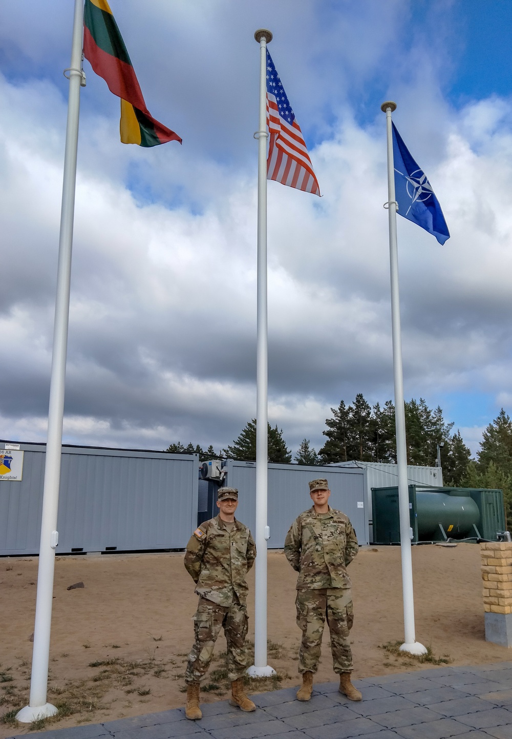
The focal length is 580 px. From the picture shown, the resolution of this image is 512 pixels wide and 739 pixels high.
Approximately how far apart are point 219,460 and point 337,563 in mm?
15046

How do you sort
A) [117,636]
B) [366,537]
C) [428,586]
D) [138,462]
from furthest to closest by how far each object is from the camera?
[366,537] > [138,462] > [428,586] > [117,636]

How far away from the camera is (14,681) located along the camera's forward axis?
19.1 ft

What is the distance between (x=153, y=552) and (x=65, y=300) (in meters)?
13.8

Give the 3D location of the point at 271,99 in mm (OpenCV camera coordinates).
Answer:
(199, -3440, 7402)

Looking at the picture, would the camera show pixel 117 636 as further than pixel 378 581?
No

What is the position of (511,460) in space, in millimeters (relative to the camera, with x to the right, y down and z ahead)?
(27157, 9670, 61719)

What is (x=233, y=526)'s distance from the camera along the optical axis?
5.30 m

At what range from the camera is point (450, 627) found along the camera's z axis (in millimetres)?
8945

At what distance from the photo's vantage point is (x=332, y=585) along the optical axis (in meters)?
5.27

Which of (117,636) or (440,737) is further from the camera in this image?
(117,636)

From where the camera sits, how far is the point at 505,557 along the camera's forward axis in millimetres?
7676

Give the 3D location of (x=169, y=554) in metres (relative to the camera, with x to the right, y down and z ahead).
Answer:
(-2.59, 5.53, 17.33)

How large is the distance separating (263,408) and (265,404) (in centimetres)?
6

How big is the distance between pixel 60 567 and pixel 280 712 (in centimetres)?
1116

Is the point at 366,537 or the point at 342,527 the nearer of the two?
the point at 342,527

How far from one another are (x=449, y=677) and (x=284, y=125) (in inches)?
265

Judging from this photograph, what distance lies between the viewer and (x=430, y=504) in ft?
74.6

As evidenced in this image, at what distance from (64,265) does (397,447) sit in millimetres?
4678

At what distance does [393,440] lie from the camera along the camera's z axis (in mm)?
61250

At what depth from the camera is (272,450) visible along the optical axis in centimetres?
5938

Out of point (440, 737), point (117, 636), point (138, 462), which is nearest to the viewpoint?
point (440, 737)

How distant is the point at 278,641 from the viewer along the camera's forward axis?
7.90 meters
